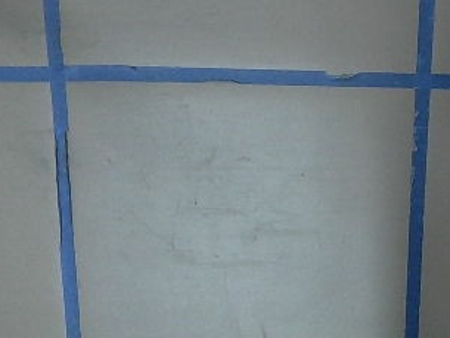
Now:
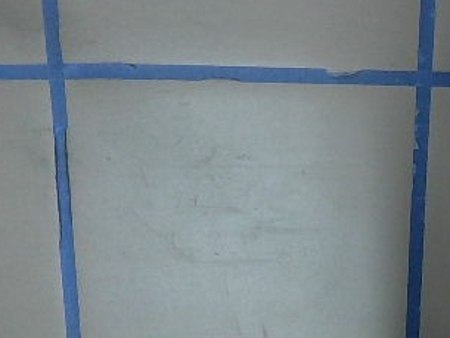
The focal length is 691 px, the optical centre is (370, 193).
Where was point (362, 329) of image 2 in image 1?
[361, 331]
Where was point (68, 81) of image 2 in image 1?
[69, 84]
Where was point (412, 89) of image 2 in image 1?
[411, 91]
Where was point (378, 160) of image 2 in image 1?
[377, 162]
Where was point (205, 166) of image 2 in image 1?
[205, 167]
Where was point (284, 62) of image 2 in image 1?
[283, 65]
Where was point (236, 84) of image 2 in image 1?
[236, 87]
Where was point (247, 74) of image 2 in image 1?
[246, 76]
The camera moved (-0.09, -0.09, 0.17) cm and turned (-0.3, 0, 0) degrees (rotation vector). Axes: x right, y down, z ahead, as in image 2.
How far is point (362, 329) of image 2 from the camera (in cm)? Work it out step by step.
Match in image 1: (361, 331)
Lens distortion: small
Corrected for the turn = (361, 331) rotated by (0.3, 0, 0) degrees = (361, 327)
Disparity in y = 327 − 329 = -2 px, too small to triangulate
Estimated depth ≈ 49.0 cm
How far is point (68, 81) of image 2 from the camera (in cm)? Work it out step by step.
Match in image 1: (69, 84)
Lens distortion: small
Corrected for the turn = (69, 84) rotated by (0.3, 0, 0) degrees = (69, 80)
Disparity in x = 69 − 68 = 1 px, too small to triangulate
Estimated depth ≈ 45.0 cm
